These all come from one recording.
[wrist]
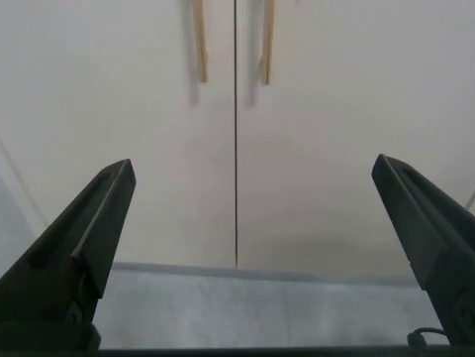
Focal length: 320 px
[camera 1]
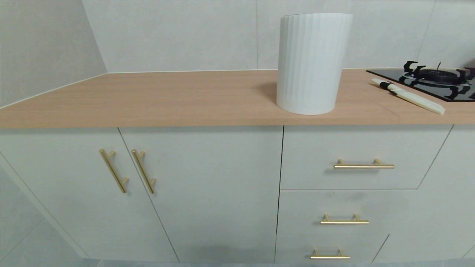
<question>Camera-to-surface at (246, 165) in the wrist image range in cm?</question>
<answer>54.2 cm</answer>
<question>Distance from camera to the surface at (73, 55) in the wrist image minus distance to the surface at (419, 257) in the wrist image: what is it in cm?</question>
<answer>33.4 cm</answer>
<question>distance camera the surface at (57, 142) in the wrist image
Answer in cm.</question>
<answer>52.8 cm</answer>
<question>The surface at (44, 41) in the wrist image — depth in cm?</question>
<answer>41.9 cm</answer>
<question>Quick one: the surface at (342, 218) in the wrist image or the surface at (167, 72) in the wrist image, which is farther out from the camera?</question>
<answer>the surface at (342, 218) in the wrist image</answer>
